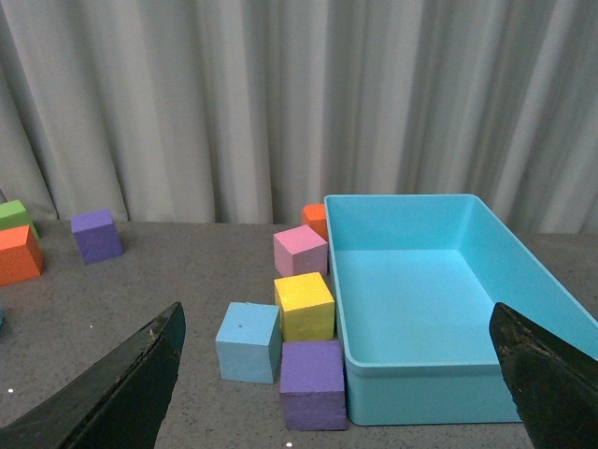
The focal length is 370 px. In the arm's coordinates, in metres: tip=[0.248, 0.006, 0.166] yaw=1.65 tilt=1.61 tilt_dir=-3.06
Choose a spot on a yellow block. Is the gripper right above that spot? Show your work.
Yellow block: at (304, 298)
Going straight down, the gripper lands: below the picture
Error right in the picture ≈ -0.010 m
Error up in the picture ≈ 0.269 m
Picture right, in the arm's axes = (cos(yaw), sin(yaw)) = (cos(1.65), sin(1.65)) = (-0.079, 0.997)
Picture up, in the arm's axes = (-sin(yaw), cos(yaw)) = (-0.997, -0.079)
Move = error right × picture right + error up × picture up = -0.010 × (-0.079, 0.997) + 0.269 × (-0.997, -0.079) = (-0.267, -0.031) m
Target = tip + move = (0.248, 0.006) + (-0.267, -0.031) = (-0.019, -0.025) m
Length of the move = √((-0.267)² + (-0.031)²) = 0.269 m
Lined up (within 0.02 m)? 0.269 ≥ 0.02, so no
